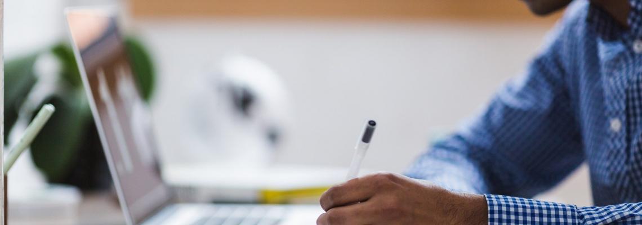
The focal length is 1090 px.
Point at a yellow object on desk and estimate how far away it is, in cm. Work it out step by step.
Pixel: (290, 196)
Edges: (261, 198), (329, 187)
Size in pixels = √((329 - 261)² + (198 - 187)²) = 69 px
Actual size ≈ 8.6 cm
Depth = focal length × actual size / size in pixels = 1090 × 8.6 / 69 = 135.9 cm
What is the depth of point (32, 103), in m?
1.331
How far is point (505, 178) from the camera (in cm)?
131.0
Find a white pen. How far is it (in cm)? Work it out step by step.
Pixel: (361, 148)
Edges: (348, 179), (372, 120)
Size in pixels = √((372 - 348)² + (179 - 120)²) = 64 px
Actual size ≈ 5.5 cm
Depth = focal length × actual size / size in pixels = 1090 × 5.5 / 64 = 93.7 cm
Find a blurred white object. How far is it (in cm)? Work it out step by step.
Pixel: (234, 115)
Edges: (201, 161), (269, 68)
Size in pixels = √((269 - 201)² + (161 - 68)²) = 115 px
Actual size ≈ 17.1 cm
Depth = focal length × actual size / size in pixels = 1090 × 17.1 / 115 = 162.1 cm
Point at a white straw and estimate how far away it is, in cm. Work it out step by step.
Pixel: (29, 135)
Edges: (3, 170), (51, 104)
Size in pixels = √((51 - 3)² + (170 - 104)²) = 82 px
Actual size ≈ 6.9 cm
Depth = focal length × actual size / size in pixels = 1090 × 6.9 / 82 = 91.7 cm
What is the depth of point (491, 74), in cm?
237.6
